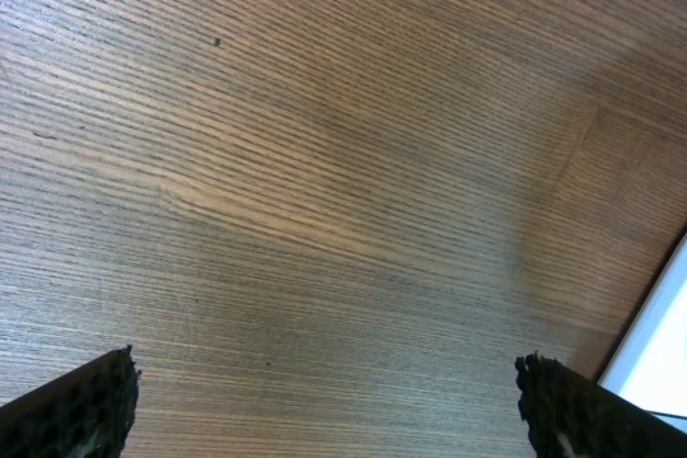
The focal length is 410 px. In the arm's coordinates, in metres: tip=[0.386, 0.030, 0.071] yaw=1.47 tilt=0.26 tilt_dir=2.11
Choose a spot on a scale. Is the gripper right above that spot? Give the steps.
Scale: pixel (674, 374)
Spot straight below the gripper: (294, 253)
Error right in the image ≈ 0.200 m
Error up in the image ≈ -0.076 m
Image right, in the arm's axes = (cos(yaw), sin(yaw)) = (cos(1.47), sin(1.47)) = (0.101, 0.995)
Image up, in the arm's axes = (-sin(yaw), cos(yaw)) = (-0.995, 0.101)
Move = error right * image right + error up * image up = 0.200 * (0.101, 0.995) + (-0.076) * (-0.995, 0.101) = (0.096, 0.191) m
Goal = tip + move = (0.386, 0.030) + (0.096, 0.191) = (0.482, 0.221) m
Length of the move = sqrt(0.096^2 + 0.191^2) = 0.214 m
Lined up (within 0.02 m)? 0.214 >= 0.02, so no
